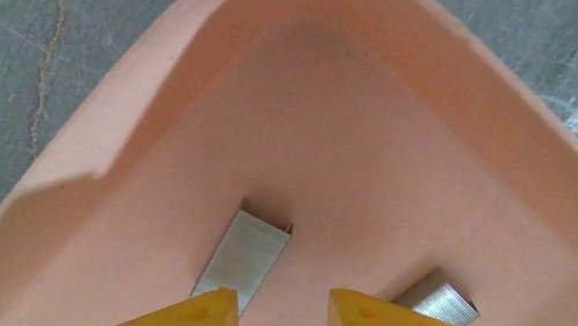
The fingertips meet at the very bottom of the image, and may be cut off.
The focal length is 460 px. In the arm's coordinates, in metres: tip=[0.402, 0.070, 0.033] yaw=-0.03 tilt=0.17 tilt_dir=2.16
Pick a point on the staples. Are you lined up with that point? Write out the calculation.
Staples: pixel (243, 260)
Where the gripper would land: (289, 273)
Gap right in the image ≈ -0.010 m
Gap up in the image ≈ 0.007 m
Image right, in the arm's axes = (cos(yaw), sin(yaw)) = (cos(-0.03), sin(-0.03)) = (1.000, -0.030)
Image up, in the arm's axes = (-sin(yaw), cos(yaw)) = (0.030, 1.000)
Move = gap right × image right + gap up × image up = -0.010 × (1.000, -0.030) + 0.007 × (0.030, 1.000) = (-0.010, 0.007) m
Target = tip + move = (0.402, 0.070) + (-0.010, 0.007) = (0.392, 0.077) m
Length of the move = √((-0.010)² + 0.007²) = 0.012 m
Lined up (within 0.02 m)? 0.012 < 0.02, so yes
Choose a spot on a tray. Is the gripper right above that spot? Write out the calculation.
Tray: pixel (138, 132)
Where the gripper would land: (289, 273)
Gap right in the image ≈ -0.032 m
Gap up in the image ≈ 0.034 m
Image right, in the arm's axes = (cos(yaw), sin(yaw)) = (cos(-0.03), sin(-0.03)) = (1.000, -0.030)
Image up, in the arm's axes = (-sin(yaw), cos(yaw)) = (0.030, 1.000)
Move = gap right × image right + gap up × image up = -0.032 × (1.000, -0.030) + 0.034 × (0.030, 1.000) = (-0.031, 0.035) m
Target = tip + move = (0.402, 0.070) + (-0.031, 0.035) = (0.371, 0.105) m
Length of the move = √((-0.031)² + 0.035²) = 0.047 m
Lined up (within 0.02 m)? 0.047 ≥ 0.02, so no
